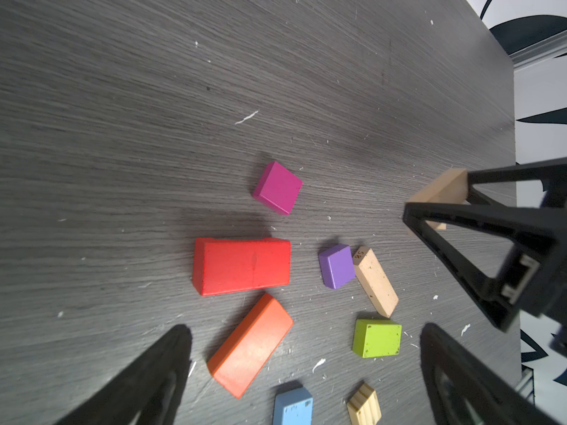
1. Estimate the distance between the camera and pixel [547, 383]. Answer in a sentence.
The camera is 513 mm from pixel [547, 383].
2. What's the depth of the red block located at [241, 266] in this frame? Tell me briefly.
Approximately 157 mm.
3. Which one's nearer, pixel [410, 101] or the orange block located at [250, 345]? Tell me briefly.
Looks like the orange block located at [250, 345].
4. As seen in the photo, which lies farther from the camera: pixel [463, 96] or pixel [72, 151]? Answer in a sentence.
I think pixel [463, 96].
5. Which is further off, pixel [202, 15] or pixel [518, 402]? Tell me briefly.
Probably pixel [202, 15].
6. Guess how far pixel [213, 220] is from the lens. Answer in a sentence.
It's 177 mm away.
